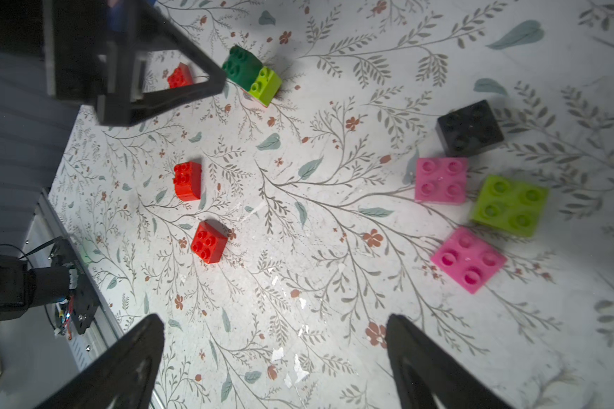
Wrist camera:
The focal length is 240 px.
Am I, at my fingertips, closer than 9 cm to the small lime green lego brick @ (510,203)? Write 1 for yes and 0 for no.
0
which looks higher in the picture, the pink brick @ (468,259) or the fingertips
The pink brick @ (468,259).
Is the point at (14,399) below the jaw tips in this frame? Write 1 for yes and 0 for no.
1.
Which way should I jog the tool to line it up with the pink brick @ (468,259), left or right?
Right.
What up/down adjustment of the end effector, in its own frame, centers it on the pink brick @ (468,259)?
2.4 cm down.
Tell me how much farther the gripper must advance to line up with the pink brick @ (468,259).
6.6 cm.
